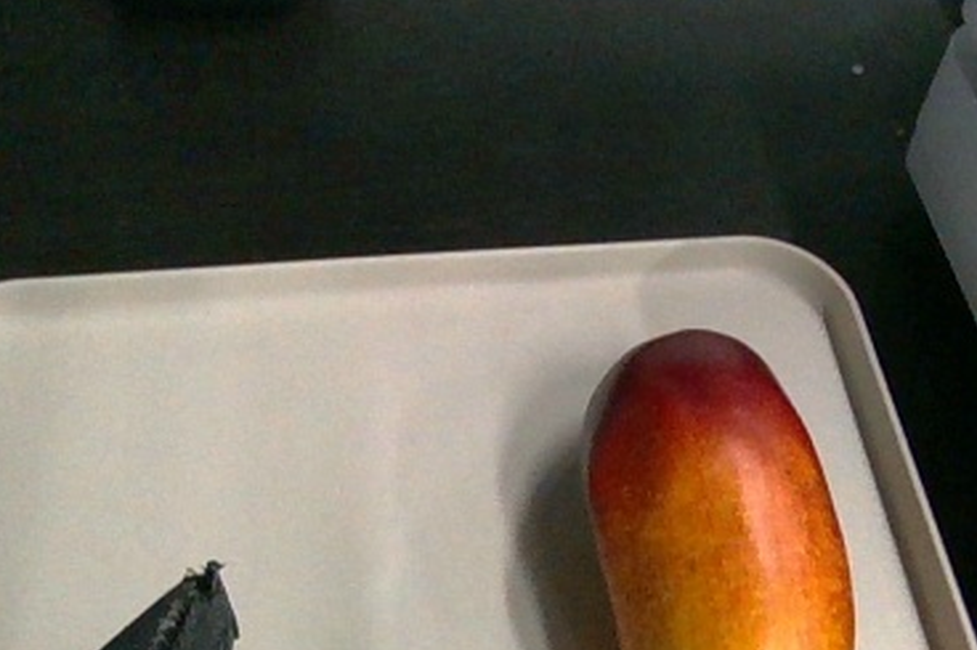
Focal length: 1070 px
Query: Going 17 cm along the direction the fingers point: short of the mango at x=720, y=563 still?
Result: No.
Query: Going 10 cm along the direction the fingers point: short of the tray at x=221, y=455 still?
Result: Yes.
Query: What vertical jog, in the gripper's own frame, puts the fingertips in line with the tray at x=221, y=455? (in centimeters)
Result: 12.3 cm down.
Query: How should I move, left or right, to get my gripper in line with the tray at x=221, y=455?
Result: Left.
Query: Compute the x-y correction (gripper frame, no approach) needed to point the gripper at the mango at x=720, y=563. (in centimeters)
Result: 2.7 cm to the right and 9.2 cm down.
